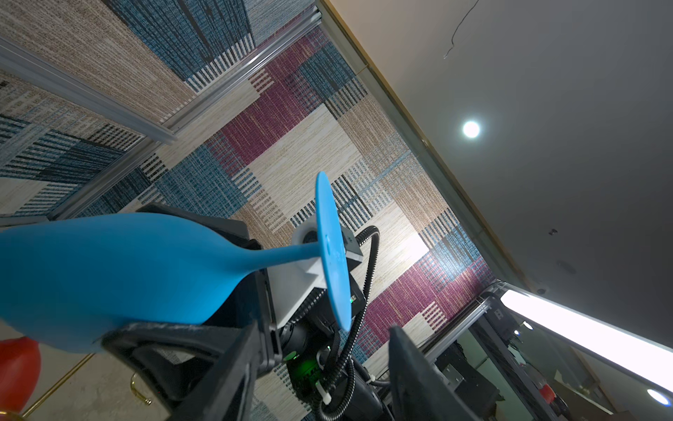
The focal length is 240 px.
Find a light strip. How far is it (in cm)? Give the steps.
Location: (594, 339)
Edge pixels: (585, 348), (599, 320)
Size in the image = √((599 − 585)² + (348 − 320)²) = 31 px
Real size ≈ 6.4 cm
Depth = focal length × real size ÷ size in the image = 240 × 6.4 ÷ 31 = 49.5 cm
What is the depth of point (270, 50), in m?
0.71
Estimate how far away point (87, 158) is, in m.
0.60
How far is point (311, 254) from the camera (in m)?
0.13
